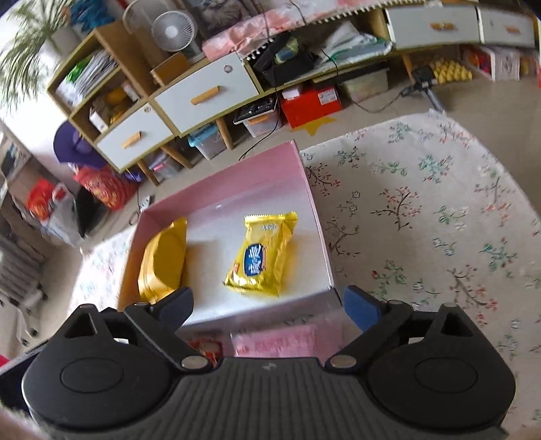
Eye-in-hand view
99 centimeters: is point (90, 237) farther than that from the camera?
Yes
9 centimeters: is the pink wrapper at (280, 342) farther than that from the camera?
Yes
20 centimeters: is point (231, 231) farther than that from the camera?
Yes
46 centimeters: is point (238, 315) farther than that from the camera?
No
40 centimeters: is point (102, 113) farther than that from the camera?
Yes
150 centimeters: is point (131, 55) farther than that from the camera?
No
